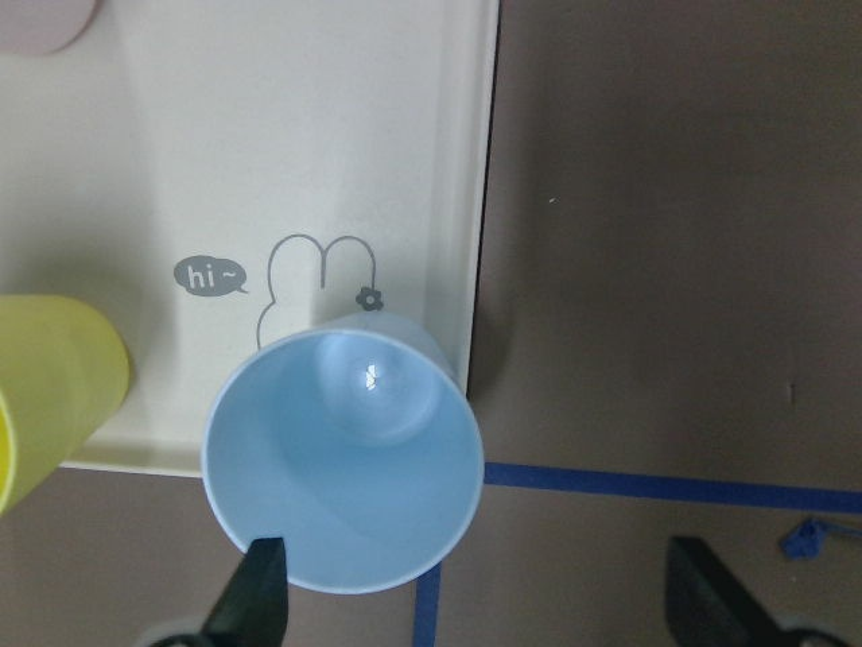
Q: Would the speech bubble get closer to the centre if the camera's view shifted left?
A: yes
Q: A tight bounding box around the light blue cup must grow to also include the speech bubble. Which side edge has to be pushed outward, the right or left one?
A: left
